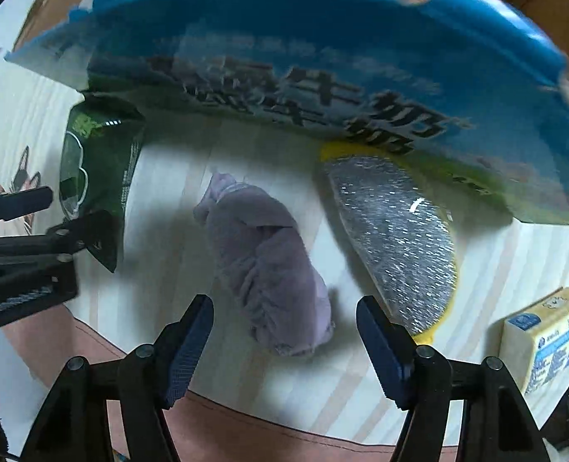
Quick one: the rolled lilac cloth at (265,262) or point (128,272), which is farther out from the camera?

point (128,272)

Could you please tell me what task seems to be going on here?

The gripper seems to be about to pick up, or has just put down, the fuzzy lilac item.

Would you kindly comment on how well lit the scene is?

The scene is lit well enough to see the items clearly, with soft shadows on the surface.

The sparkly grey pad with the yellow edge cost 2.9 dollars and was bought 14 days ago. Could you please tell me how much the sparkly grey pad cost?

The sparkly grey pad cost 2.9 dollars.

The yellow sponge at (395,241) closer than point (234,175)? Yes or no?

yes

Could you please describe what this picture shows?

A black gripper is held over a pale surface with a fuzzy lilac item between its fingers, surrounded by a sparkly grey pad with a yellow edge, a shiny blue object, a dark green item and a cream and blue item.

